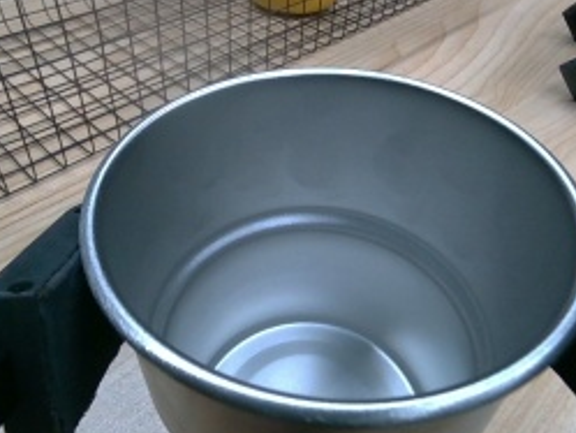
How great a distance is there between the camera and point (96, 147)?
223 mm

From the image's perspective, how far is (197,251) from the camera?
0.344 ft

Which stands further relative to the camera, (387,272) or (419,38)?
(419,38)

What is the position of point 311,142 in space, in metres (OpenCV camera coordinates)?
(0.005, -0.015, 0.103)

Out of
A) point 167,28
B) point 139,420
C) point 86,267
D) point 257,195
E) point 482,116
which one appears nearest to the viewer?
point 86,267

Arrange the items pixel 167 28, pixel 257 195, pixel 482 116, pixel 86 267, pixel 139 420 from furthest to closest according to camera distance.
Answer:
pixel 167 28 > pixel 139 420 > pixel 257 195 > pixel 482 116 > pixel 86 267

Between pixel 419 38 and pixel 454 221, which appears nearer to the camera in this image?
pixel 454 221

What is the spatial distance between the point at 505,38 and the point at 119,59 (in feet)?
0.800

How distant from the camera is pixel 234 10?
1.081 ft

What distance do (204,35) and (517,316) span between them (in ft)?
0.873

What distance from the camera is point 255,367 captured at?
0.126 meters

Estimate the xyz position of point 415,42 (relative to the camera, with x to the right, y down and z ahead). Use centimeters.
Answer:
(8.0, -10.9, 31.3)

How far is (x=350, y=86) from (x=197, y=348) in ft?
0.219

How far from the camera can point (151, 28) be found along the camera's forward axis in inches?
11.92

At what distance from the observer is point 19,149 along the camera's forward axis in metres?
0.218

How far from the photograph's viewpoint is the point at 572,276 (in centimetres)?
6.9

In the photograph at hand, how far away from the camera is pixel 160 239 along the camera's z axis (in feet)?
0.305

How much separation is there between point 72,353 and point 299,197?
0.059 m

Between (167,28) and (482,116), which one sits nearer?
(482,116)

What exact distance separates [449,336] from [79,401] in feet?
0.235

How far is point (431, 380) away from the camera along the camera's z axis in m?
0.113

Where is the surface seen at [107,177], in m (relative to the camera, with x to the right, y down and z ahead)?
(-0.027, -0.006, 0.074)

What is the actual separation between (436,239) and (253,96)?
47 mm
